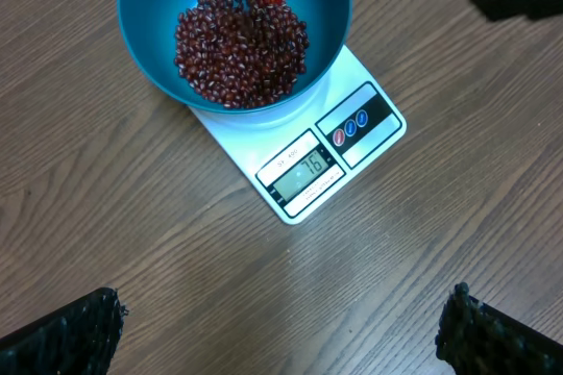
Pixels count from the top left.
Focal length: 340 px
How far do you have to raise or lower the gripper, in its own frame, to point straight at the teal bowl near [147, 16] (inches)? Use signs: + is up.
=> 3.1
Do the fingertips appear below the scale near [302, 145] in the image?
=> Yes
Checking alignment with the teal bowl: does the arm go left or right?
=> left
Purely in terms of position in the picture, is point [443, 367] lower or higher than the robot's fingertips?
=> Lower
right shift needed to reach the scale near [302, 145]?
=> Yes
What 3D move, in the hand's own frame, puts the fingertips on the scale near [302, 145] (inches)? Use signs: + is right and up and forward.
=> 0.6, -1.2, 9.0
